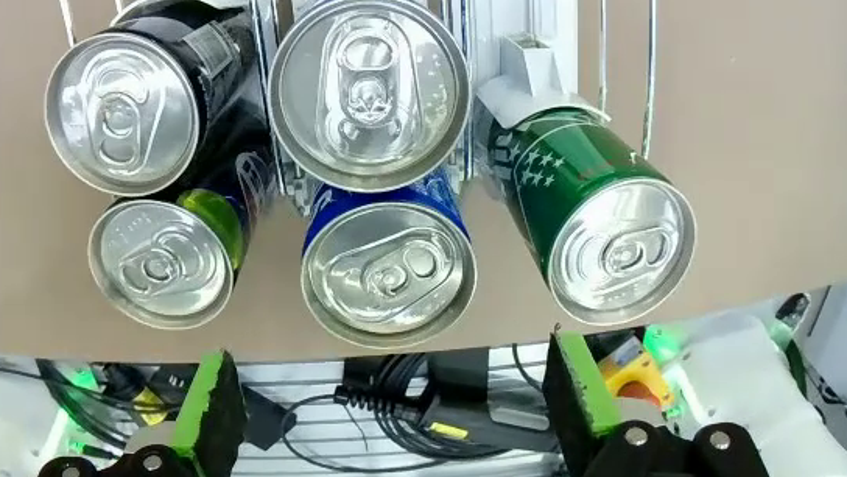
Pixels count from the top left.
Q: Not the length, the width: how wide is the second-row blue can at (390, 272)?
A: Roughly 50 mm
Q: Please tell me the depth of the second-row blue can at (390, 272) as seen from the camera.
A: Roughly 162 mm
